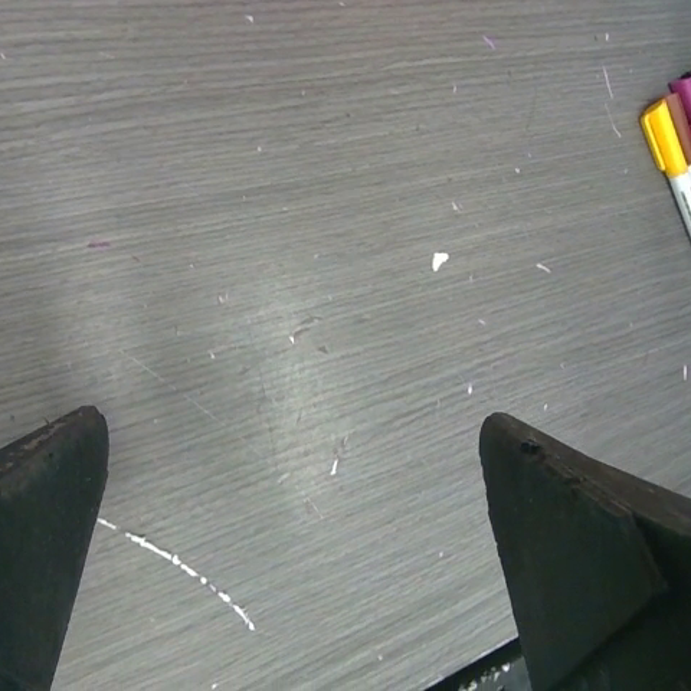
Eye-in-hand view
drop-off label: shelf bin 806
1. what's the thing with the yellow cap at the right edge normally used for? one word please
writing
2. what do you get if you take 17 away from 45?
45 minus 17 is 28.
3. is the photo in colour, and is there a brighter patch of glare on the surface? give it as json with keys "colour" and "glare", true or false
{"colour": true, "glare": true}
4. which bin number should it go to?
bin 806
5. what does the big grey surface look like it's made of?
it looks like wood or a wood-grain laminate.
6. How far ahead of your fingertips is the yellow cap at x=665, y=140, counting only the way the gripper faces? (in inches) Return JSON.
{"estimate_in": 9.0}
